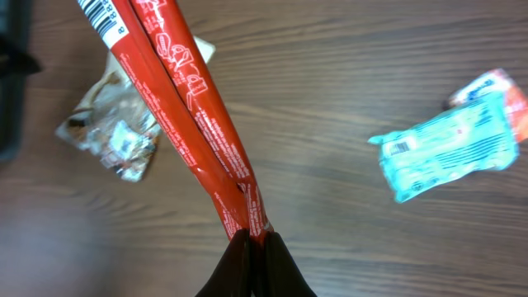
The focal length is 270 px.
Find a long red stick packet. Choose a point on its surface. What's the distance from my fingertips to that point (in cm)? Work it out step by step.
Where the fingertips would meet: pixel (261, 245), depth ≈ 9.5 cm
Long red stick packet: pixel (160, 16), depth ≈ 7.3 cm
Ahead = object depth - fingertip depth = 7.3 - 9.5 = -2.2 cm
Right of the fingertips ≈ -2.7 cm
Down from the fingertips ≈ -7.1 cm
Straight-line distance = √(ahead² + right² + down²) = √((-2.2)² + (-2.7)² + (-7.1)²) = 7.9 cm
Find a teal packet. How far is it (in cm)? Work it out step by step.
Position in the image: (460, 143)
Opposite edges: (436, 117), (459, 178)
Apparent size = √((459 - 436)² + (178 - 117)²) = 65 px
Physical size ≈ 6.5 cm
Depth = focal length × physical size / apparent size = 270 × 6.5 / 65 = 27.0 cm
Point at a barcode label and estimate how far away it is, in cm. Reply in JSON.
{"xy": [107, 21], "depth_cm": 7.3}
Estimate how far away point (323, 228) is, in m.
0.331
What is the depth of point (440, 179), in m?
0.272
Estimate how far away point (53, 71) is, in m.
0.461
